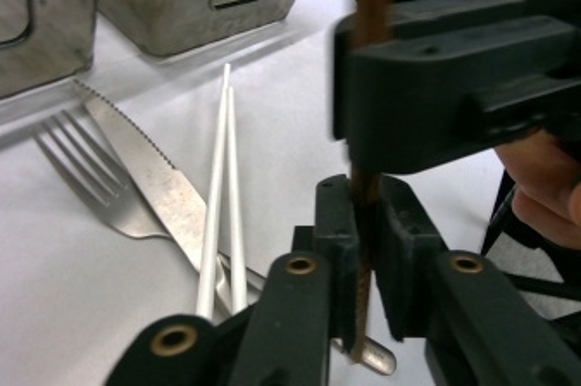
- object width the serrated knife seen at (174, 200): 1.7 centimetres
- the serrated knife seen at (174, 200) depth from viewpoint: 17.5 centimetres
